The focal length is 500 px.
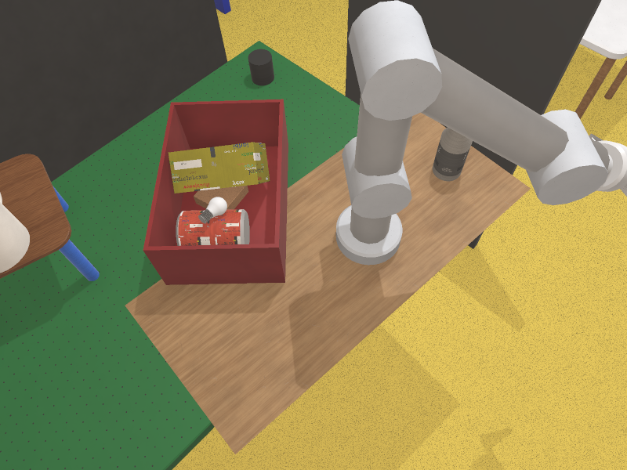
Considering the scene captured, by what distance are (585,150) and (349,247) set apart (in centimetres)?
36.8

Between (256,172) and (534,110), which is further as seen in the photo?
(534,110)

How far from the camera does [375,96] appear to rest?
0.526 meters

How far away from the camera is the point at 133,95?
1189 mm

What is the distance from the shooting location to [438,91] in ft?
1.739

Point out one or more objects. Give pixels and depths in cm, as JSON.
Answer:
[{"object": "box", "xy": [219, 167], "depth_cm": 82.3}, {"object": "can", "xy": [213, 229], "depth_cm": 80.6}, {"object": "bulb", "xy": [213, 209], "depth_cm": 79.6}, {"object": "bottle", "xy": [451, 155], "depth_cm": 87.0}]

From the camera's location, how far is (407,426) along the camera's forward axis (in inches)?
54.82

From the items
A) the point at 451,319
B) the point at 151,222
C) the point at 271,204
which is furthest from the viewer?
the point at 451,319

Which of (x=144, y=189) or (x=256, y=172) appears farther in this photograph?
(x=144, y=189)

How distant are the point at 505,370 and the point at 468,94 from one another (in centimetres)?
113.3

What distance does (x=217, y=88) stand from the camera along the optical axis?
1073 millimetres

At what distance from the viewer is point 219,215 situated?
80.8 centimetres

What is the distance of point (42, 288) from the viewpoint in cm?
84.3

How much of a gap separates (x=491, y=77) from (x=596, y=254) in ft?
2.720

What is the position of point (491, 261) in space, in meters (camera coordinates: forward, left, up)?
(1.646, -0.583, -0.086)

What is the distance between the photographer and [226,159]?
820 millimetres

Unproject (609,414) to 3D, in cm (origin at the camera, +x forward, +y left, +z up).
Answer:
(139.3, -82.2, -50.0)

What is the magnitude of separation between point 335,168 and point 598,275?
1121 millimetres
